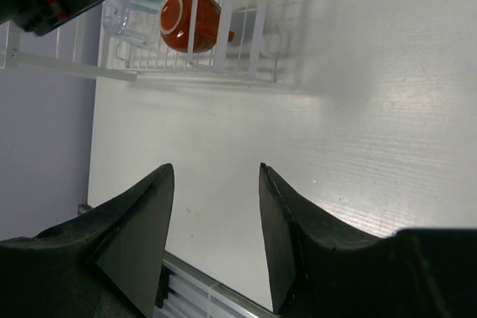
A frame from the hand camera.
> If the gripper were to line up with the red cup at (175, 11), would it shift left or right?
left
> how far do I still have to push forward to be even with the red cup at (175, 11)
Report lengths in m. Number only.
0.293
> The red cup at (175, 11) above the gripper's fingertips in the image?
yes
